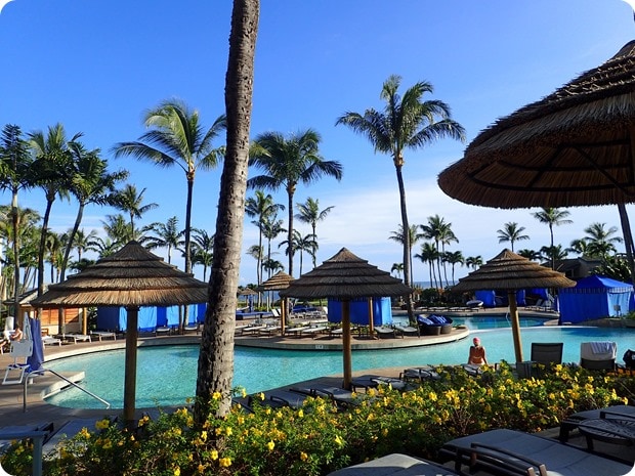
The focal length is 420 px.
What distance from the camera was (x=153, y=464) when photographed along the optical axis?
325cm

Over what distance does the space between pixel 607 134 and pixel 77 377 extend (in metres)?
13.0

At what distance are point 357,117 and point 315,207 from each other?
26377mm

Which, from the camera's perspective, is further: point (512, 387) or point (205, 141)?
point (205, 141)

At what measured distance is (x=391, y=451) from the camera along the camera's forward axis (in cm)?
384

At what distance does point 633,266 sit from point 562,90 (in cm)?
167

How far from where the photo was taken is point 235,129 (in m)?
4.15

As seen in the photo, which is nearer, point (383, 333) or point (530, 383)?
point (530, 383)

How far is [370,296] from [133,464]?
5.69 meters

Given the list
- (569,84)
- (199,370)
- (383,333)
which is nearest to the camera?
(569,84)

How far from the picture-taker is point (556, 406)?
4.84 meters

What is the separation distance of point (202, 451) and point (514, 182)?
14.2ft

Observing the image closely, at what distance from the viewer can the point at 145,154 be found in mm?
22219

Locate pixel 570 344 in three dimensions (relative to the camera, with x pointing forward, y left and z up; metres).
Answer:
(16.75, -10.10, -4.25)

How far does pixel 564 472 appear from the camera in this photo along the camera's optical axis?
312 cm

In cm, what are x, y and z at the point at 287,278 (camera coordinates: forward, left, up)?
(2042, 147, -199)

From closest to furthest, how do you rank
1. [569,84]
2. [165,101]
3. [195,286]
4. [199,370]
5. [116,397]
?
[569,84] < [199,370] < [195,286] < [116,397] < [165,101]

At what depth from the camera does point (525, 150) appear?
10.0ft

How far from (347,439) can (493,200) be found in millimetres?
3177

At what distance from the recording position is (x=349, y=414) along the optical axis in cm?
440

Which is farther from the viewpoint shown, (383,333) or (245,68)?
(383,333)

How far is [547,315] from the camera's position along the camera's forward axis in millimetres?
26016

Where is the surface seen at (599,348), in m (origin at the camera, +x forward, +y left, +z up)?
(8.73, -5.86, -2.30)
